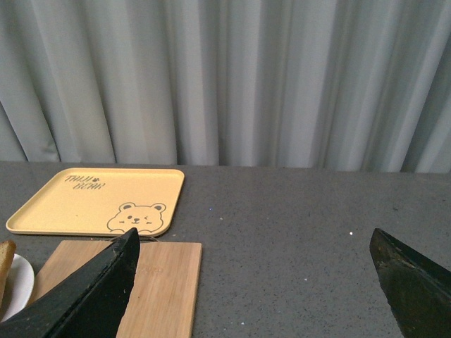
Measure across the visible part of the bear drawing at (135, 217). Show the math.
Real size ≈ 9.7 cm
Endpoints: (113, 217), (161, 218)
Apparent size = √((161 - 113)² + (218 - 217)²) = 48 px
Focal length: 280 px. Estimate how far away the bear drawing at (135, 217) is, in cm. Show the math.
Distance = focal length · real size / apparent size = 280 · 9.7 / 48 = 56.6 cm
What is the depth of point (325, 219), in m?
0.543
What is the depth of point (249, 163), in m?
0.733
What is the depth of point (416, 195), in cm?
61.3
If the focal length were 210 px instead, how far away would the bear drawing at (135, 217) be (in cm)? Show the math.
Distance = focal length · real size / apparent size = 210 · 9.7 / 48 = 42.4 cm
